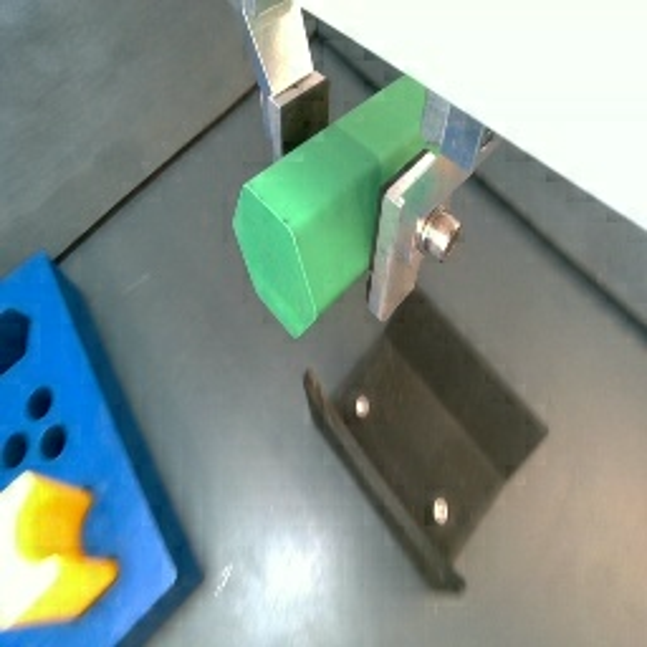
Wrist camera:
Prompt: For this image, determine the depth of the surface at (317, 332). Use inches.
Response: 13.0 inches

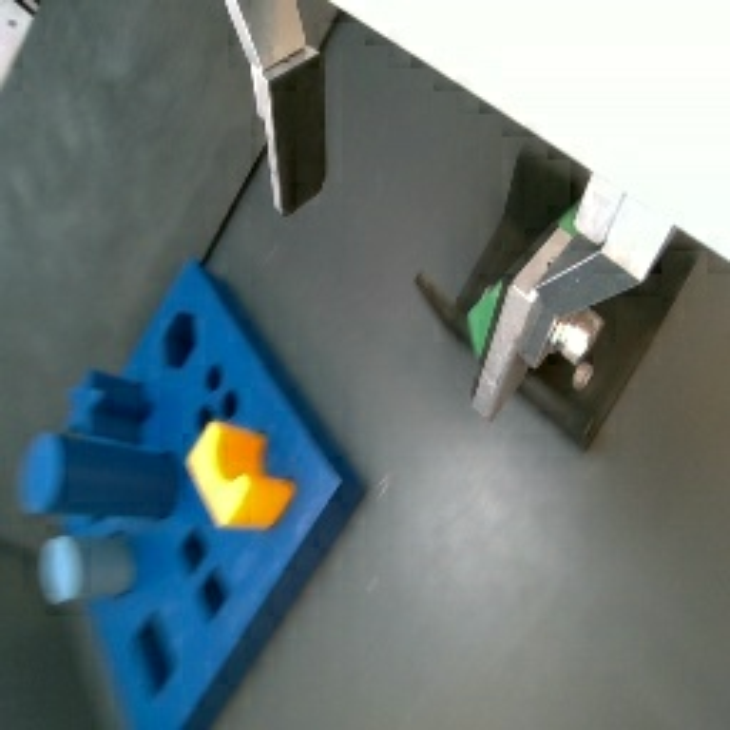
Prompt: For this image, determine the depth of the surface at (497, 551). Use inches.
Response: 12.0 inches

